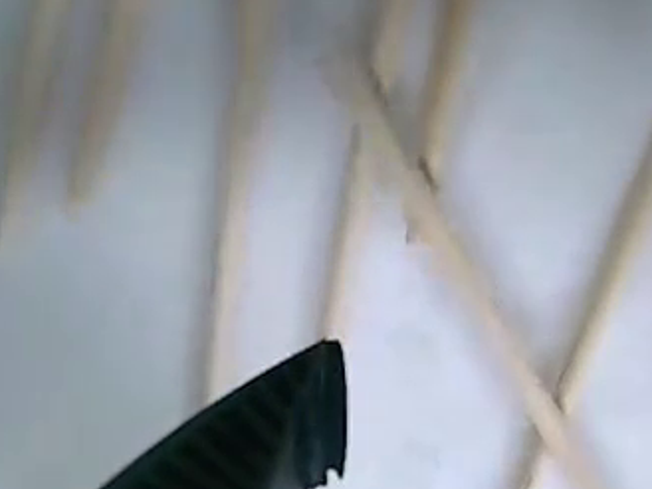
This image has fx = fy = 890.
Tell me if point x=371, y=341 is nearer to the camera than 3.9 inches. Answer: no
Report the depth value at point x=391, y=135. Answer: 6.8 inches
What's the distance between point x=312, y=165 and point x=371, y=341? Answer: 1.5 inches
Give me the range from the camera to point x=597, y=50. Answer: 6.7 inches
